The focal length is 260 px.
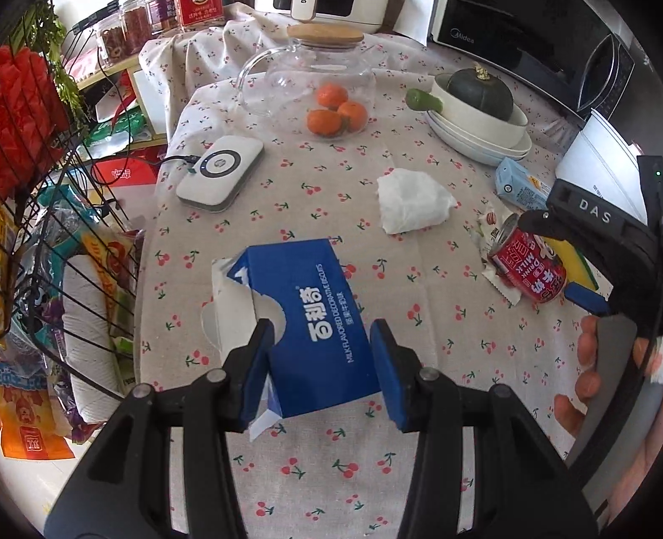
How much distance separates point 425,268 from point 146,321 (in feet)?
0.765

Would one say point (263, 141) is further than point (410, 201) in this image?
Yes

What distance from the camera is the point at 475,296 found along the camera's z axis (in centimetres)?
20.5

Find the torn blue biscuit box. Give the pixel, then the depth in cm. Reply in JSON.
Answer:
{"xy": [309, 323], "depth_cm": 12.0}

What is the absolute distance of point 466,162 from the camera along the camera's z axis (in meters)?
0.287

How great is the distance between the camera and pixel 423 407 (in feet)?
0.223

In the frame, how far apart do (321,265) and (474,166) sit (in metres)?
0.282

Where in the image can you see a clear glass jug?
(307, 89)

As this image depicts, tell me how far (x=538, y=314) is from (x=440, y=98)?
28.2cm

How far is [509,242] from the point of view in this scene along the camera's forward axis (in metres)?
0.188

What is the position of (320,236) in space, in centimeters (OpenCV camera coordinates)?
(-0.9, -2.8, 21.2)

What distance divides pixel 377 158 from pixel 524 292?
210 millimetres

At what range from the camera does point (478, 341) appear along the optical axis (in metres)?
0.186

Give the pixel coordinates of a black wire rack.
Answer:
[59,232]

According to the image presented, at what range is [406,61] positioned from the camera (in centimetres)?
29.3

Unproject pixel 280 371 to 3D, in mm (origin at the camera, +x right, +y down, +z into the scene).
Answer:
(-21, 44, 104)

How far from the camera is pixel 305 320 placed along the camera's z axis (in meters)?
0.120

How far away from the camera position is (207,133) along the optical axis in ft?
0.827

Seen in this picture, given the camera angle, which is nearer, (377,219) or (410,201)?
(410,201)

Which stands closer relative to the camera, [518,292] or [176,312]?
[176,312]
